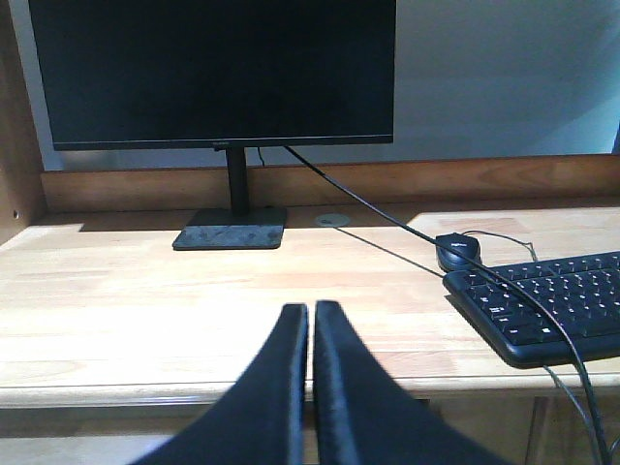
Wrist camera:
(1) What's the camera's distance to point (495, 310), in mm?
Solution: 521 mm
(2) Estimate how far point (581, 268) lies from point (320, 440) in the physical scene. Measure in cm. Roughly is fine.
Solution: 60 cm
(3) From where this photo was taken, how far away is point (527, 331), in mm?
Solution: 489 mm
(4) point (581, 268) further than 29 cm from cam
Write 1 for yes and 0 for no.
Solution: 1
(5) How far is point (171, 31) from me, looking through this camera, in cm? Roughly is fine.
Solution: 71 cm
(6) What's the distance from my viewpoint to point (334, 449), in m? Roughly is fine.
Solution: 0.06 m
